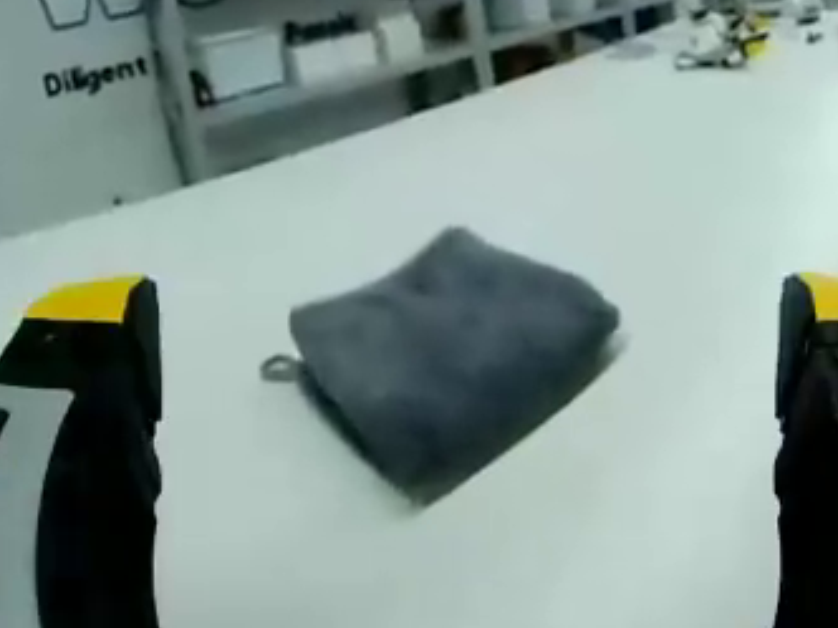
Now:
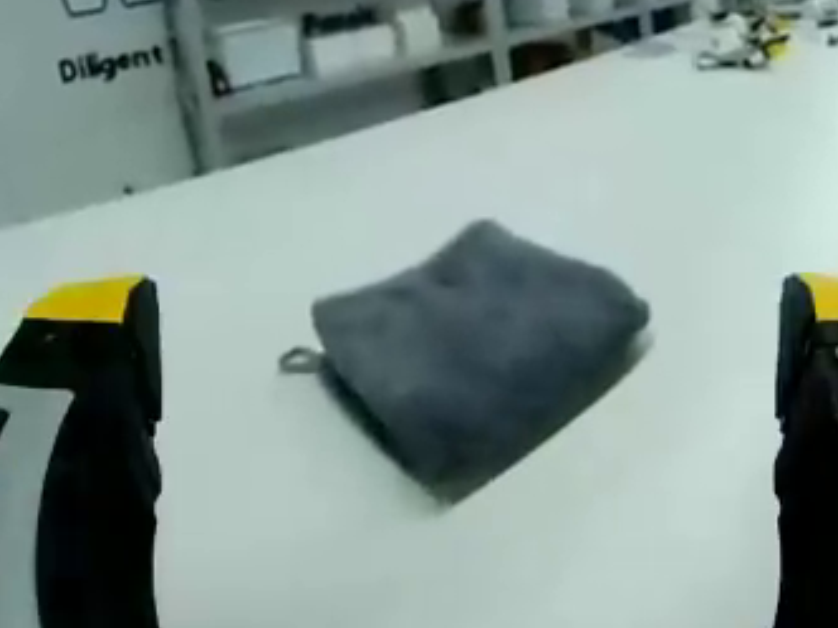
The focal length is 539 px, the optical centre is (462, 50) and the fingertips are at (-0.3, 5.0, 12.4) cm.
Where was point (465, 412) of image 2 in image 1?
[439, 417]
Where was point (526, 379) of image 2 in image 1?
[495, 384]
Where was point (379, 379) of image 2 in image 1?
[357, 385]
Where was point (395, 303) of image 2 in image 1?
[372, 310]
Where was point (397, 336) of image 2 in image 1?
[375, 343]
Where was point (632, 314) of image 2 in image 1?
[601, 318]
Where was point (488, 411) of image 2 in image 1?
[460, 415]
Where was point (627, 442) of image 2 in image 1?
[599, 444]
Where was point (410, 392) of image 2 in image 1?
[386, 397]
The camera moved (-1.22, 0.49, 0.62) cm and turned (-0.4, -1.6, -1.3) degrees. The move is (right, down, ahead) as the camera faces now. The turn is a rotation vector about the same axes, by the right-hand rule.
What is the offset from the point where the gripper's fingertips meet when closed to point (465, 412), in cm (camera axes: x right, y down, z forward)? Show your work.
In image 1: (439, 417)
Lens distortion: too large to triangulate
Depth ~ 24.2 cm
Right of the camera ~ 0.2 cm
Down from the camera ~ 19.5 cm
From the fingertips = (right, down, depth) - fingertips = (0.2, 19.5, 24.2) - (-0.3, 5.0, 12.4) = (0.5, 14.5, 11.8) cm
Between the fingers? no
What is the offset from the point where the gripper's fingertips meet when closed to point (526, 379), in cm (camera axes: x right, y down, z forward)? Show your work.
In image 1: (495, 384)
Lens distortion: too large to triangulate
Depth ~ 26.5 cm
Right of the camera ~ 3.7 cm
Down from the camera ~ 18.8 cm
From the fingertips = (right, down, depth) - fingertips = (3.7, 18.8, 26.5) - (-0.3, 5.0, 12.4) = (4.0, 13.8, 14.1) cm
Between the fingers? no
